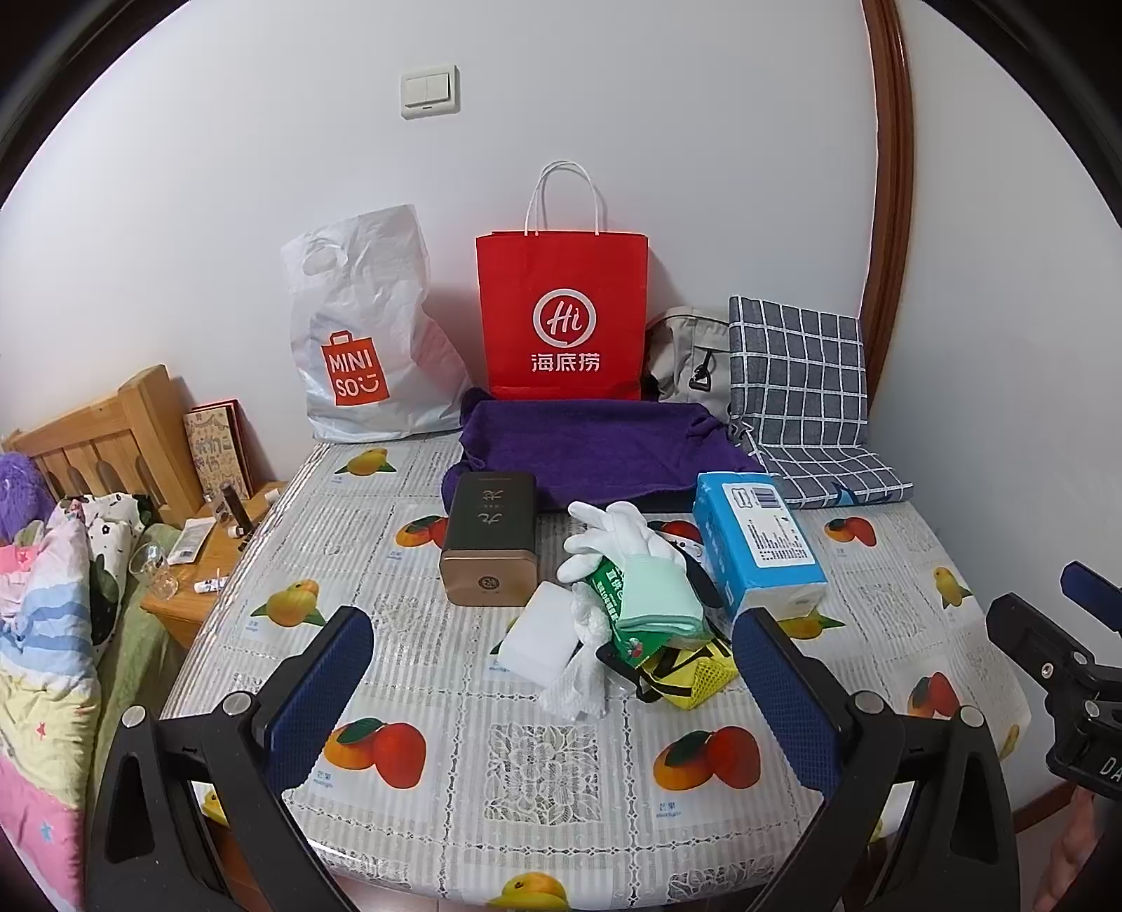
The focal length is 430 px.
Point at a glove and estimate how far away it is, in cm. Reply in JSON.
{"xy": [617, 533], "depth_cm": 33.6}
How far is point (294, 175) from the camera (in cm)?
46.9
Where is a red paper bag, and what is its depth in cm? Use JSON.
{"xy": [562, 299], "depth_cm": 53.6}
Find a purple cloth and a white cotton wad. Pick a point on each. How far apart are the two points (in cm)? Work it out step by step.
Purple cloth: at (594, 451), depth ≈ 56.4 cm
White cotton wad: at (539, 644), depth ≈ 30.2 cm
Offset across the image ≈ 17.4 cm
Depth offset = 56.4 − 30.2 = 26.2 cm
Distance = √(offset across the image² + depth offset²) = √(17.4² + 26.2²) = 31.5 cm
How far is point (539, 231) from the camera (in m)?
0.497
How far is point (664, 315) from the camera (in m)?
0.590
